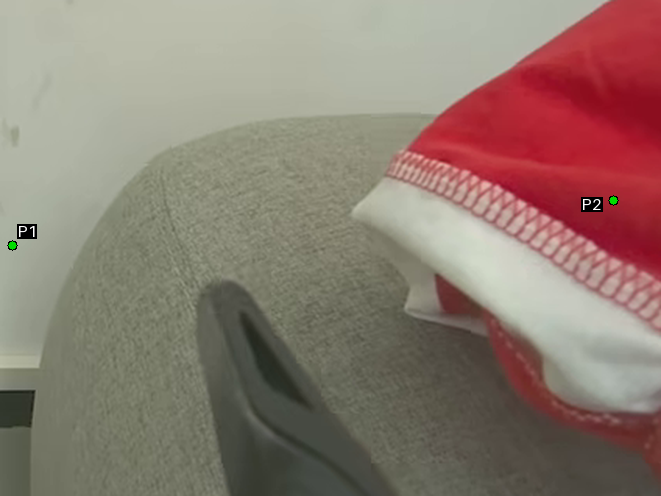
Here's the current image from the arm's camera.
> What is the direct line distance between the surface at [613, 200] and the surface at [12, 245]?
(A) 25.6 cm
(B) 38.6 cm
(B) 38.6 cm
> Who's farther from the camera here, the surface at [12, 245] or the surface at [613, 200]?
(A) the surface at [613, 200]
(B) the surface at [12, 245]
(B) the surface at [12, 245]
